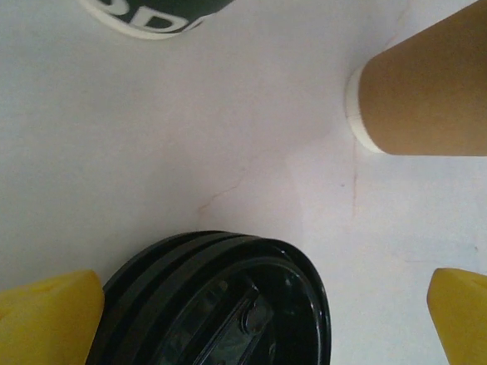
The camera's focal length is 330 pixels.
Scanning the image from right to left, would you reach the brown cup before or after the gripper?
before
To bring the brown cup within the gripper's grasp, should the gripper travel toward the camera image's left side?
no
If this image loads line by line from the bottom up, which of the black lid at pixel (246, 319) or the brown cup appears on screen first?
the black lid
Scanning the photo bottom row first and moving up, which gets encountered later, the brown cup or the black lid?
the brown cup
